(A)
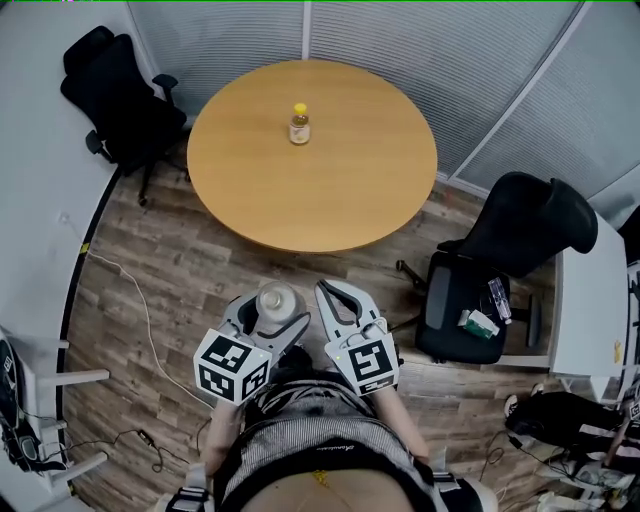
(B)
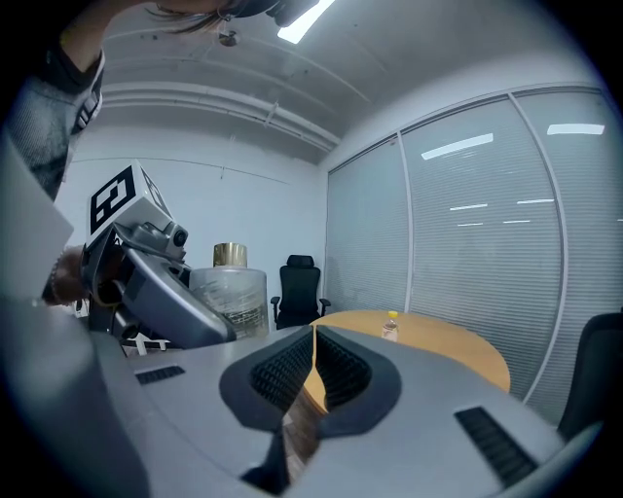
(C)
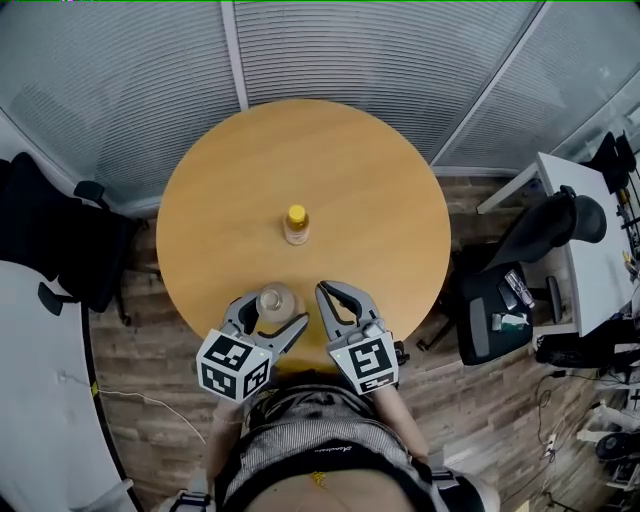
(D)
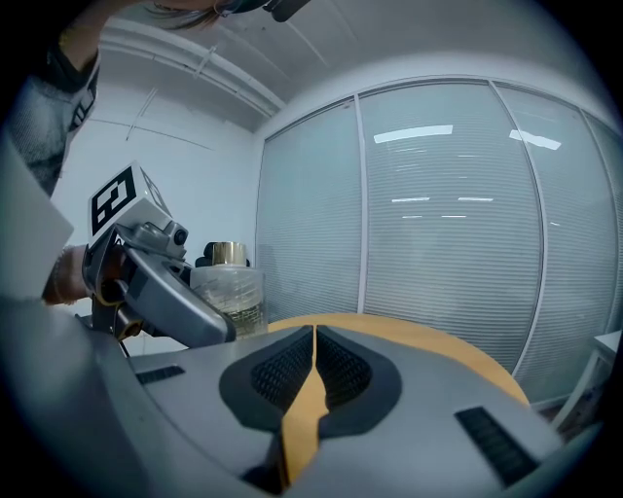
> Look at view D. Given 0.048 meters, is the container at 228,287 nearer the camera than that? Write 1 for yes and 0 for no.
0
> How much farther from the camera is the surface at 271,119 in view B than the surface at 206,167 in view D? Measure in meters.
0.18
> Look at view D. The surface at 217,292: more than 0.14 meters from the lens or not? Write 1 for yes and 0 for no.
0
